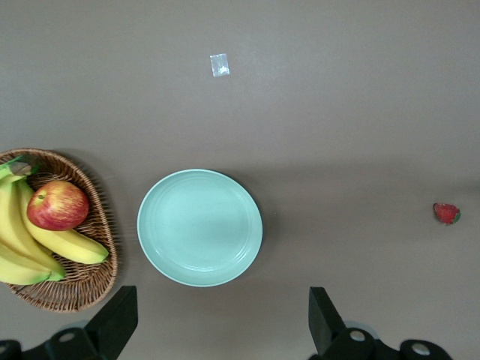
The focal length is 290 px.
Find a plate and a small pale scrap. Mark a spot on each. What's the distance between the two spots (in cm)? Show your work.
Plate: pixel (199, 227), depth ≈ 48.0 cm
Small pale scrap: pixel (220, 66), depth ≈ 42.6 cm
Difference across the image ≈ 24.8 cm
Depth difference = 48.0 − 42.6 = 5.4 cm
Straight-line distance = √(difference across the image² + depth difference²) = √(24.8² + 5.4²) = 25.4 cm
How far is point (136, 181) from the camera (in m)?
0.470
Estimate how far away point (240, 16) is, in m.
0.409
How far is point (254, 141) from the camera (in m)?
0.450
